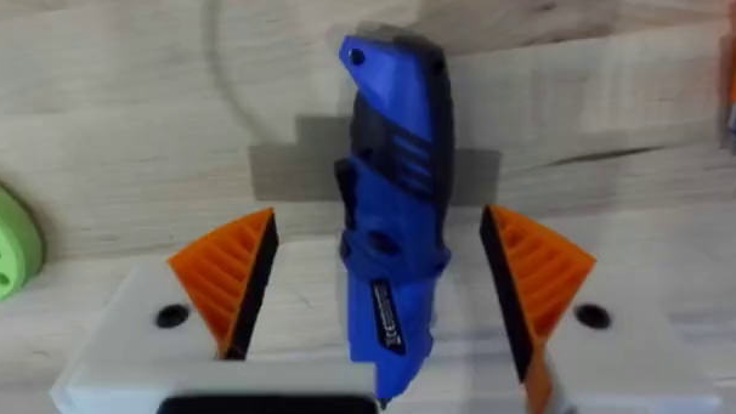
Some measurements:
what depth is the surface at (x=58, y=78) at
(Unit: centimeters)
About 22.0 cm.

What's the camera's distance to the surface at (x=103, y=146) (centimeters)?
About 23.7 cm.

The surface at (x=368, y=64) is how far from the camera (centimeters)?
About 17.6 cm.

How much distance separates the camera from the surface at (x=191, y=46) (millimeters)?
About 209 mm.

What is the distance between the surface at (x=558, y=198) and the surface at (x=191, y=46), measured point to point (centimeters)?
About 20.0 cm.

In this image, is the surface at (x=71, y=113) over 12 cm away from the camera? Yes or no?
Yes.

